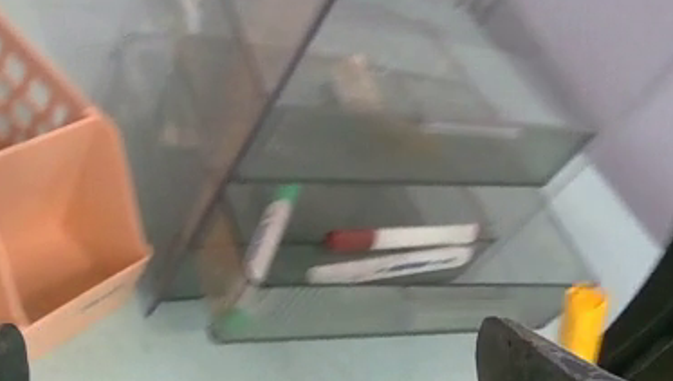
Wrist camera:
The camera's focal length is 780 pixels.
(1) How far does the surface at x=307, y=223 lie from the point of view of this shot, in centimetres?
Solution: approx. 45.1cm
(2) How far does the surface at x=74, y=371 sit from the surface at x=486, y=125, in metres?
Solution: approx. 0.245m
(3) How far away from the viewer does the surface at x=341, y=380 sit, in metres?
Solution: approx. 0.464m
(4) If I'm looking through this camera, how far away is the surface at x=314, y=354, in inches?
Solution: approx. 18.4in
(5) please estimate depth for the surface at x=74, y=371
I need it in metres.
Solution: approx. 0.378m
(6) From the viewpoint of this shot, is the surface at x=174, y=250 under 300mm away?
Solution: no
